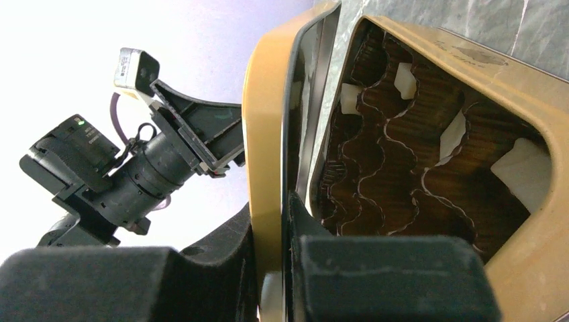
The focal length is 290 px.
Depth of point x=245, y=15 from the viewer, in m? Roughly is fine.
0.60 metres.

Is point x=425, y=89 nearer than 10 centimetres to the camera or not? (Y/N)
N.

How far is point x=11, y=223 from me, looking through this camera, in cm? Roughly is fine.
64 centimetres.

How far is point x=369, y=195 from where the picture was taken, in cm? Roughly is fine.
18 centimetres.

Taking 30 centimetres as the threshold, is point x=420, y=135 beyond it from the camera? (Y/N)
N.

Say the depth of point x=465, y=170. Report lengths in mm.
125 millimetres.

